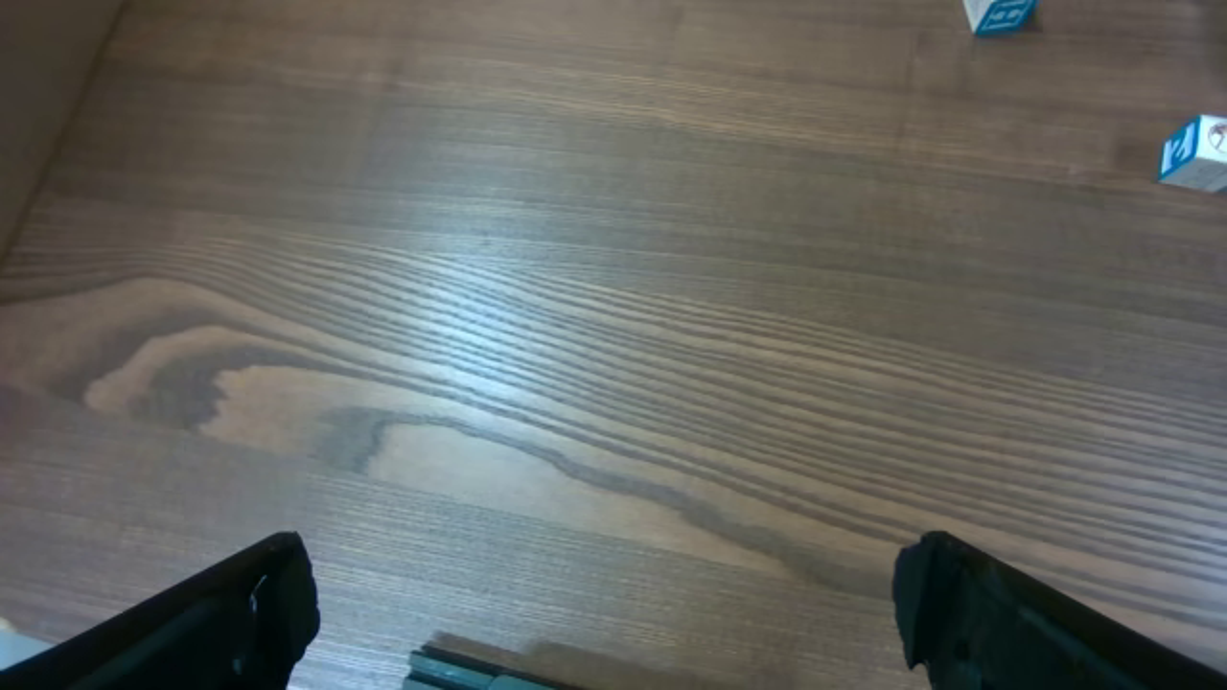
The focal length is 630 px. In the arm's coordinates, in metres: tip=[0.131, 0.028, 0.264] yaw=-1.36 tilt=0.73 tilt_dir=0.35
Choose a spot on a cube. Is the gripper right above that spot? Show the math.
Cube: pixel (1195, 150)
Spot straight below the gripper: (669, 529)
Error right in the image ≈ 0.300 m
Error up in the image ≈ 0.210 m
Image right, in the arm's axes = (cos(yaw), sin(yaw)) = (cos(-1.36), sin(-1.36)) = (0.209, -0.978)
Image up, in the arm's axes = (-sin(yaw), cos(yaw)) = (0.978, 0.209)
Move = error right × image right + error up × image up = 0.300 × (0.209, -0.978) + 0.210 × (0.978, 0.209) = (0.268, -0.250) m
New position = tip + move = (0.131, 0.028) + (0.268, -0.250) = (0.399, -0.222) m
Distance to move = √(0.268² + (-0.250)²) = 0.367 m
Lined up (within 0.02 m)? 0.367 ≥ 0.02, so no
